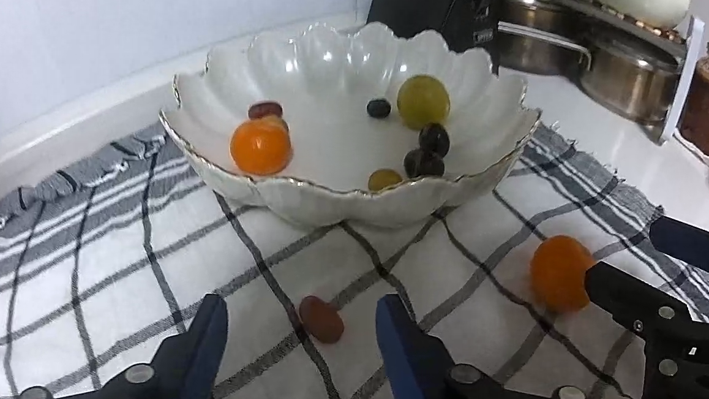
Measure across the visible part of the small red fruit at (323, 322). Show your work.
Physical span ≈ 2.8 cm
Edge pixels: (302, 300), (339, 338)
Apparent span = sqrt((339 - 302)^2 + (338 - 300)^2) = 53 px
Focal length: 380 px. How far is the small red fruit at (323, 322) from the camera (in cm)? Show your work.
Depth = focal length * physical span / apparent span = 380 * 2.8 / 53 = 20.1 cm
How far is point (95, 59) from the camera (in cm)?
31.2
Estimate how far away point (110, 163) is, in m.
0.320
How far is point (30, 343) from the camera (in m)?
0.185
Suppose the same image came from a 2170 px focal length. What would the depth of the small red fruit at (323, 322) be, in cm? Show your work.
Depth = focal length * physical span / apparent span = 2170 * 2.8 / 53 = 114.6 cm
